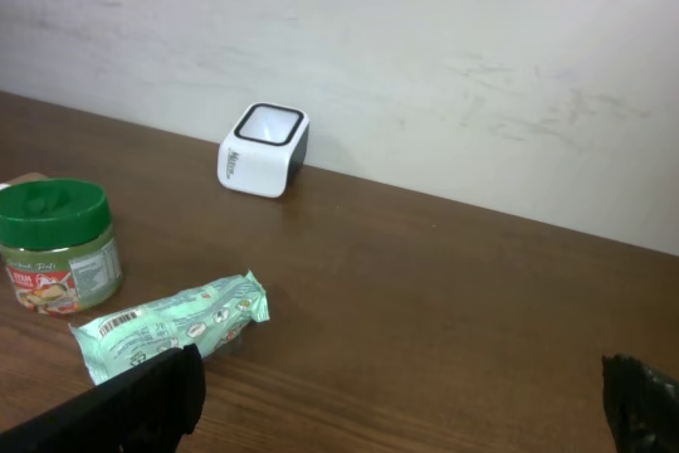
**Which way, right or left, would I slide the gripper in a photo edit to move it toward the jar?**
Left

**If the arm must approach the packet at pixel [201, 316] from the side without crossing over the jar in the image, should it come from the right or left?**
Right

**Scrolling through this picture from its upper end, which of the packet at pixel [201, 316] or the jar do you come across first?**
The jar

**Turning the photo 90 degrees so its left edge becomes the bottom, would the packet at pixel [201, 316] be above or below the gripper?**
Below

